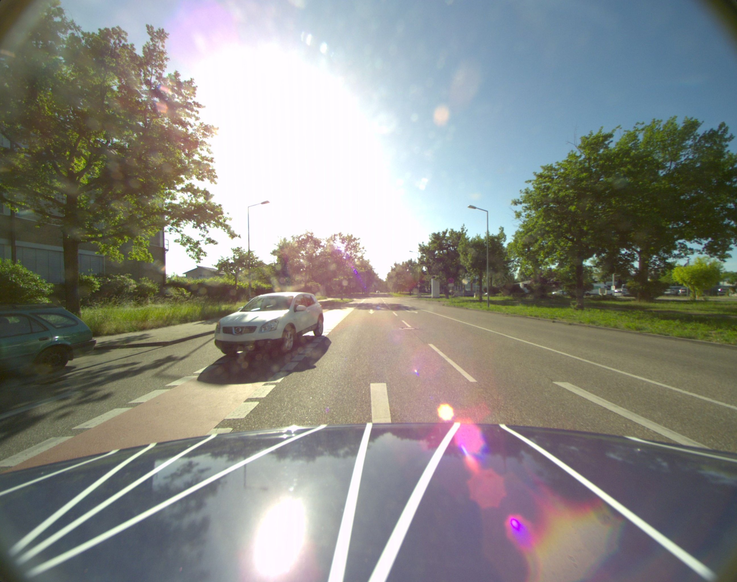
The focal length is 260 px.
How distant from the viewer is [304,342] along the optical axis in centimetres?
879

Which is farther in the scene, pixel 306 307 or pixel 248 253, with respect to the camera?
pixel 248 253

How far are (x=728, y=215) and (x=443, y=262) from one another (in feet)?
82.8

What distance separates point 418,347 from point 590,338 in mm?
6698

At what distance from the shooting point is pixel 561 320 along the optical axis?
13464 mm

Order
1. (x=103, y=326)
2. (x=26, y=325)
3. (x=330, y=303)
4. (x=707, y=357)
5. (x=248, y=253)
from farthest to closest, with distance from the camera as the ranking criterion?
(x=330, y=303), (x=248, y=253), (x=103, y=326), (x=707, y=357), (x=26, y=325)

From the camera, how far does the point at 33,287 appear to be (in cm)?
1074

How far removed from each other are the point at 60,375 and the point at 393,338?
326 inches

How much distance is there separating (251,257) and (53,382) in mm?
18822

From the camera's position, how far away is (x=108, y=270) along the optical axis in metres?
19.9

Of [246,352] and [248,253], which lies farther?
[248,253]

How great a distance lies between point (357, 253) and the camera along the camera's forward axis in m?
41.7

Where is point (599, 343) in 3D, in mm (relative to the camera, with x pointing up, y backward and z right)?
(-1610, -8306, 7361)

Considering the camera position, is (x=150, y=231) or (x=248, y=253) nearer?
(x=150, y=231)

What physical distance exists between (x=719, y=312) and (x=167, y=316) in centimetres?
2964

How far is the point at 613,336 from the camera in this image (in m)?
9.90

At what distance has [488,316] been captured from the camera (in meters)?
17.1

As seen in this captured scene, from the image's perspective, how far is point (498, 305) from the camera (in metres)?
24.0

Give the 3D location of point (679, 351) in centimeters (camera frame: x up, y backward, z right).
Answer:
(-163, -733, 878)

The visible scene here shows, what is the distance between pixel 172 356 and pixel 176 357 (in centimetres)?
27

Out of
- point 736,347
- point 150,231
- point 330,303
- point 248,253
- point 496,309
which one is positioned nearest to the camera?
point 736,347

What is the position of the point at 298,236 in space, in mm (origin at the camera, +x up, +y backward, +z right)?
(10240, -45978, -12766)

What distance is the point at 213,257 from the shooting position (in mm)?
22565
